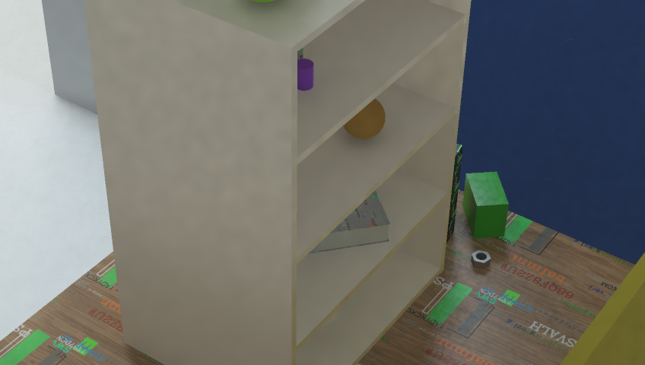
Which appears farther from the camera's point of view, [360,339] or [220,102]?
[360,339]

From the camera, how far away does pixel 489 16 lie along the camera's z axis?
228.5 cm

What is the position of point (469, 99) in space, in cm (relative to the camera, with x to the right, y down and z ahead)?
(28.1, -15.7, 241.5)

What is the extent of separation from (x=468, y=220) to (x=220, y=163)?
645 millimetres

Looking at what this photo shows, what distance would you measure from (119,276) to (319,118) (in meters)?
0.420

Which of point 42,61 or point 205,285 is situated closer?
point 205,285

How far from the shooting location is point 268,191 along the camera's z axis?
1.411 m

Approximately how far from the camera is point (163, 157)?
1.492 meters

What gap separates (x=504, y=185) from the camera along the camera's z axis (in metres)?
2.476

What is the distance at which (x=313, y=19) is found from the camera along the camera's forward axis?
4.313 feet

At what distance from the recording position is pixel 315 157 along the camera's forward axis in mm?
1611

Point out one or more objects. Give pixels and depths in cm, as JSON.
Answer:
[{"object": "block", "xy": [485, 204], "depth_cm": 191.3}, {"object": "cylinder", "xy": [305, 74], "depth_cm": 145.5}]

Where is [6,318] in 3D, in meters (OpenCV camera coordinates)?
(-0.714, 0.307, 2.860)

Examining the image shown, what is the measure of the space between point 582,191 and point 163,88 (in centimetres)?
116.1

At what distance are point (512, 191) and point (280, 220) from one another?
1127mm

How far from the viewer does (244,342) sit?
1.594m

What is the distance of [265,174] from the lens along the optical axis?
1399 millimetres

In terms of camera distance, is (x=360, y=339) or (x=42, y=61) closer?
(x=360, y=339)
